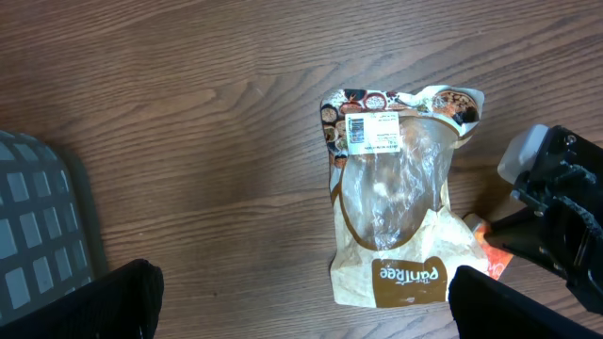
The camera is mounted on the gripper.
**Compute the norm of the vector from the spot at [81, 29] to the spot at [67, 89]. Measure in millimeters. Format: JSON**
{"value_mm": 65}

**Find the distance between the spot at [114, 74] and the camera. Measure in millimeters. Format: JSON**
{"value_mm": 319}

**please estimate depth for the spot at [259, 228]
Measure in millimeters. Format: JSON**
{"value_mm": 328}

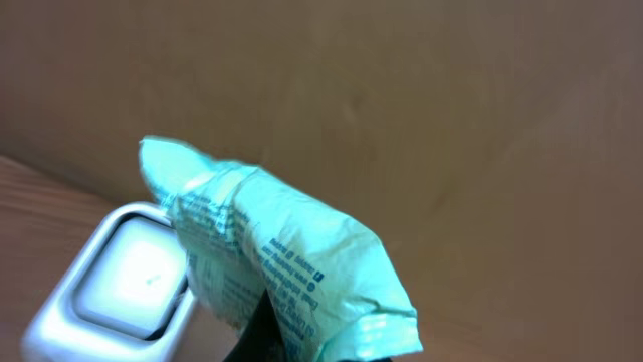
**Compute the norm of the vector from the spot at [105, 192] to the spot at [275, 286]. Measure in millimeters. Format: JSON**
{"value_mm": 351}

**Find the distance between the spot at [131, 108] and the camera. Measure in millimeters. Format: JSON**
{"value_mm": 262}

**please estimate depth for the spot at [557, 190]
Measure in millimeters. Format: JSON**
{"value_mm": 228}

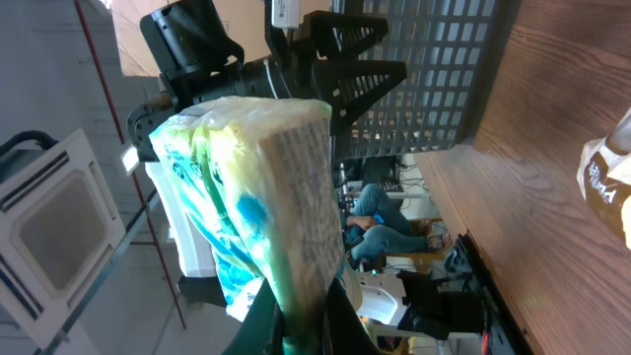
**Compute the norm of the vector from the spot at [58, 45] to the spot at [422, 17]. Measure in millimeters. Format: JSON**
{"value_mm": 3752}

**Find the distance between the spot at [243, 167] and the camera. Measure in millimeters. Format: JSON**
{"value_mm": 63}

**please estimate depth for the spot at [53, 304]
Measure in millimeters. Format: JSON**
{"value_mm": 2066}

